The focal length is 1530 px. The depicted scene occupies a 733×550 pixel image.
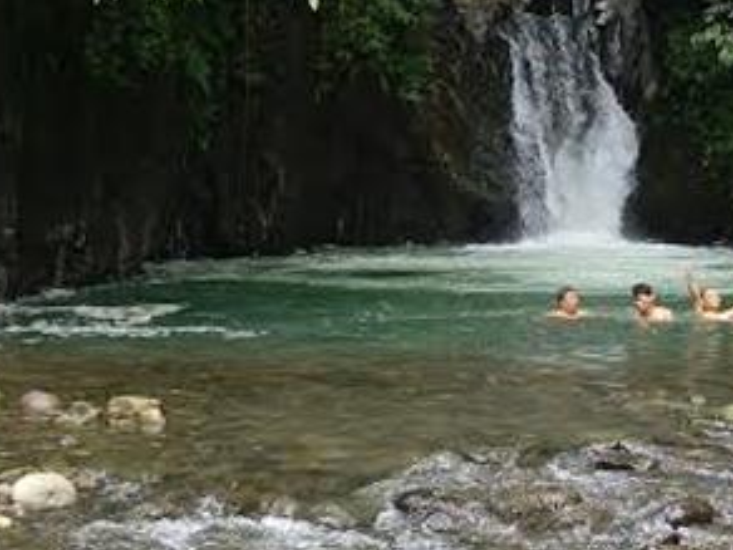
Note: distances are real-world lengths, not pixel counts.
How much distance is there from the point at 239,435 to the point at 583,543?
8.54 ft

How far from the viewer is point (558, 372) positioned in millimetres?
10630

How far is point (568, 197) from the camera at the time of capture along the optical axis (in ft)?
78.1

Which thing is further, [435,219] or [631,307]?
[435,219]

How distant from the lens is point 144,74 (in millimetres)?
16899

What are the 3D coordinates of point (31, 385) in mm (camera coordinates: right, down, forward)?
(-2083, 689, 9879)

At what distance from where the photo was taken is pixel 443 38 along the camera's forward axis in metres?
22.7

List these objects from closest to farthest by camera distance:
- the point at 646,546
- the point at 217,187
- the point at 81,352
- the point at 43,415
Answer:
1. the point at 646,546
2. the point at 43,415
3. the point at 81,352
4. the point at 217,187

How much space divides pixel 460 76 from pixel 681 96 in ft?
12.4

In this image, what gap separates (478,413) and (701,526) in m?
2.68

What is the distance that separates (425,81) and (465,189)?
6.14 feet

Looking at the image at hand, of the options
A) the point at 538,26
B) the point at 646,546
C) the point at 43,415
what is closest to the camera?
the point at 646,546

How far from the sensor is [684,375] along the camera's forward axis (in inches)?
414

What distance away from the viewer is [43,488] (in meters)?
7.11

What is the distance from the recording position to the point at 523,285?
657 inches

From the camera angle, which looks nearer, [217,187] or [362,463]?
[362,463]

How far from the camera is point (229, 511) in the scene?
698 cm

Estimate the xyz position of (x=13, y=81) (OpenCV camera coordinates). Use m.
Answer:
(-3.23, -1.79, 14.51)

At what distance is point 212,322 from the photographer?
1338cm

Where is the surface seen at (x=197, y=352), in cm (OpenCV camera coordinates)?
(-123, 57, 1145)

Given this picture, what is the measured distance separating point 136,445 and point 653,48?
1774 centimetres

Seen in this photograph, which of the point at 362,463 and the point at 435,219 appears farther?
the point at 435,219

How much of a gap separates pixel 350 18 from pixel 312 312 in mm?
7518
